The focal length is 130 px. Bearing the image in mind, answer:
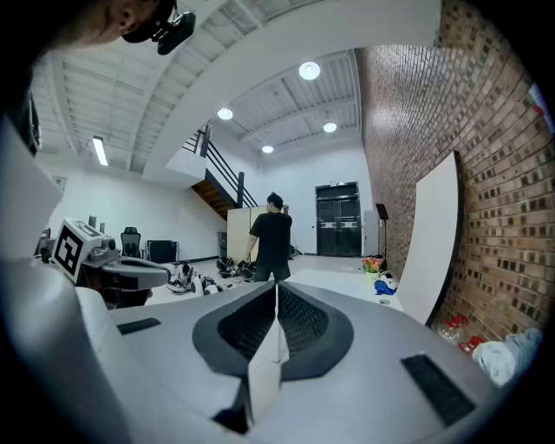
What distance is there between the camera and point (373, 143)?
3.262 m

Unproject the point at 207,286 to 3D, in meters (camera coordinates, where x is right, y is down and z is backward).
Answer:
(-0.956, 0.936, -1.540)

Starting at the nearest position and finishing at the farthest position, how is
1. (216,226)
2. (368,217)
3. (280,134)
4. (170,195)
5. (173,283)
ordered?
(173,283) → (170,195) → (368,217) → (216,226) → (280,134)

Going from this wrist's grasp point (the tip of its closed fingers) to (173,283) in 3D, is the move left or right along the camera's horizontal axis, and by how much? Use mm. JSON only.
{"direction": "left", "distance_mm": 1922}

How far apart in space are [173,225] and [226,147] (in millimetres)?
3797

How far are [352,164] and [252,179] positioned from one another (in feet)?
16.074

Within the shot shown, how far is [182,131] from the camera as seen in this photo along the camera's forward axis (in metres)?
1.406

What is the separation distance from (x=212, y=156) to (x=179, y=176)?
1.574m

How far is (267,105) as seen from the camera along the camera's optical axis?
4.199m

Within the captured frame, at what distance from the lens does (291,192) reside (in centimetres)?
653.9

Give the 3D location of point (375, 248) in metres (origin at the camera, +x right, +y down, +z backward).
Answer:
(3.407, 1.051, -3.846)

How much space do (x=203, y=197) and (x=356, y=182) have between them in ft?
20.755

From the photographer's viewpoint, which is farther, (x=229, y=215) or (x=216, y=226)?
(x=216, y=226)

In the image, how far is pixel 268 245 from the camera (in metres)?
1.598

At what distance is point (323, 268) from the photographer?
12.913 ft

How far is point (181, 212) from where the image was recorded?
3.720 metres

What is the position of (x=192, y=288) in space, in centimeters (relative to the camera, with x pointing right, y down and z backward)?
(-135.1, 110.9, -169.9)

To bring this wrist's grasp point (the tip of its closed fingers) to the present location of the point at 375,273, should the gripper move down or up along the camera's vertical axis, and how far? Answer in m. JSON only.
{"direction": "down", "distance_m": 0.371}

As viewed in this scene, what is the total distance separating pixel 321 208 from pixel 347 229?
1.509 metres

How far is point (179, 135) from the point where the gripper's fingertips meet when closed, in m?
2.363

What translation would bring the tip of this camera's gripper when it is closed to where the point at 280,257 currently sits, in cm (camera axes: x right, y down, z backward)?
(4.3, 44.3, -151.3)

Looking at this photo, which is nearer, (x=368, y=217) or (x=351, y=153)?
(x=368, y=217)

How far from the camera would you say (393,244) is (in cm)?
240.2

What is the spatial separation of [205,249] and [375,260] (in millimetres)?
4969

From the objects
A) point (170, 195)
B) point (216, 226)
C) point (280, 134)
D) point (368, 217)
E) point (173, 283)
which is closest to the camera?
point (173, 283)

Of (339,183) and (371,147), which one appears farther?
(339,183)

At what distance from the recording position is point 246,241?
3543mm
